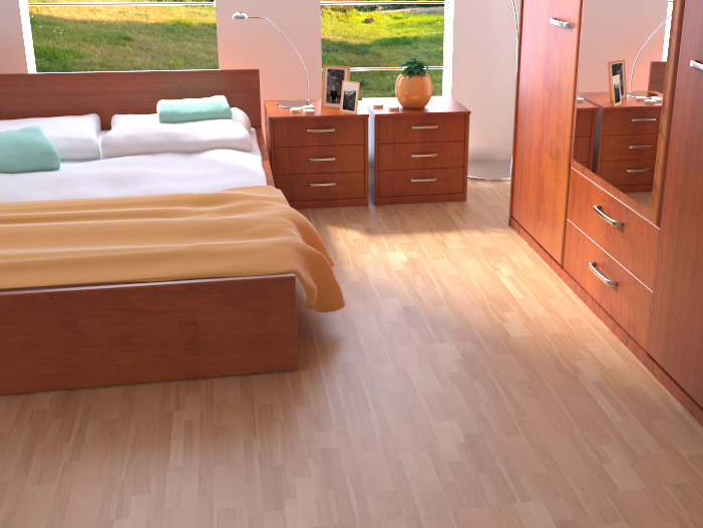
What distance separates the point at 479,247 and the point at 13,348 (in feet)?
5.95

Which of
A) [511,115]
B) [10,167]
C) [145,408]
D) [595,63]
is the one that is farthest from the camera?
[511,115]

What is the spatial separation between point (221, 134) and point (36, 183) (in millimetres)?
790

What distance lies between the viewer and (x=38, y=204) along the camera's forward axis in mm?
2982

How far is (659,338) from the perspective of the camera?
2.49 metres

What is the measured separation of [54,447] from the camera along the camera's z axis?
2.27m

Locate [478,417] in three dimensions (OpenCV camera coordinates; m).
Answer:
(0.34, 0.40, 2.35)

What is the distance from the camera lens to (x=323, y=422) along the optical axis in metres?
2.35

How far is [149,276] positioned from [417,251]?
4.31 ft

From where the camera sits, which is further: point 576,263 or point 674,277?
point 576,263

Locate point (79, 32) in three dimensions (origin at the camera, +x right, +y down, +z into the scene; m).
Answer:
(-1.87, -1.60, 6.23)

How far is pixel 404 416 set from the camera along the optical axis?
7.76 ft

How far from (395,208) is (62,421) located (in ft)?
6.63

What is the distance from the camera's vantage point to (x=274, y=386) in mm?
2525

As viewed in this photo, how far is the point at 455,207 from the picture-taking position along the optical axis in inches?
159

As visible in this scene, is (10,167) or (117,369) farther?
(10,167)

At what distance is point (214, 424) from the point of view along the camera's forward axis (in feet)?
7.71

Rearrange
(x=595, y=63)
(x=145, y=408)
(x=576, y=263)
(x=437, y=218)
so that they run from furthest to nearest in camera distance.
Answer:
(x=437, y=218) > (x=576, y=263) > (x=595, y=63) > (x=145, y=408)

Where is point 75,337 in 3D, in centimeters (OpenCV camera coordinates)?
(-75, 20, 248)

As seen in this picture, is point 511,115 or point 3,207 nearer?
point 3,207

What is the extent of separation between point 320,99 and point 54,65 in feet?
9.37

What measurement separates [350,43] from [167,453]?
471 cm

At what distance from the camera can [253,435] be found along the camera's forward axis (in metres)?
2.30
